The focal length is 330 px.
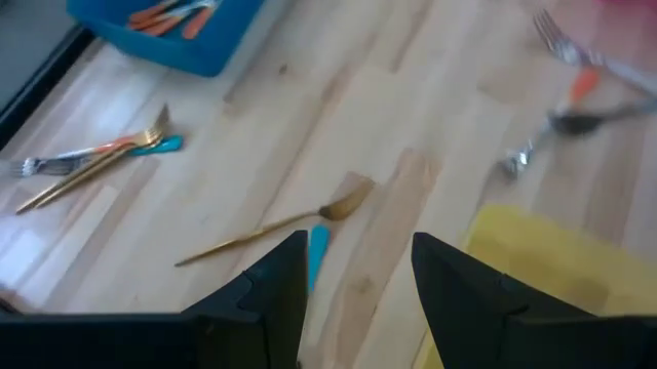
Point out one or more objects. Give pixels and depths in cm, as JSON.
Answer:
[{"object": "gold fork", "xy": [269, 226], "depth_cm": 33.8}, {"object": "teal fork handle", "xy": [317, 249], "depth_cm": 32.4}]

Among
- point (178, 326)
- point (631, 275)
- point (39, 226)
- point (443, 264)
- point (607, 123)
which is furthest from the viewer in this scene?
point (39, 226)

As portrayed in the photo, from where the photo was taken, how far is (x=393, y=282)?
30.9 centimetres

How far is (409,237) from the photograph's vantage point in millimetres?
321

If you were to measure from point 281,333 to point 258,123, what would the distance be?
0.334 meters

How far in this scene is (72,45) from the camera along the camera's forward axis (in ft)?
1.434

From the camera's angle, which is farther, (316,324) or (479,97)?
(479,97)

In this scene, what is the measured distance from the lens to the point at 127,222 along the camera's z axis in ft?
1.179

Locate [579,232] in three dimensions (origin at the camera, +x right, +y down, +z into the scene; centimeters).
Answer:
(22.9, 4.1, 30.3)

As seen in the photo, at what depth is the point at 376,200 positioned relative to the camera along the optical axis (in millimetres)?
336

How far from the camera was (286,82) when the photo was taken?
0.395 metres

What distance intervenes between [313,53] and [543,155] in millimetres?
279

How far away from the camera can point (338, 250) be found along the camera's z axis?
0.324 meters

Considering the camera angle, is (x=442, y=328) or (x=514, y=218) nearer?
(x=442, y=328)

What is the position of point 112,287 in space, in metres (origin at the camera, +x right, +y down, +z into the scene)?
(-0.225, 0.103, 0.338)

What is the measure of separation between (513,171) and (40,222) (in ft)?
1.692

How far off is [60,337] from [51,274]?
1.383 feet

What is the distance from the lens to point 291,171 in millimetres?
356
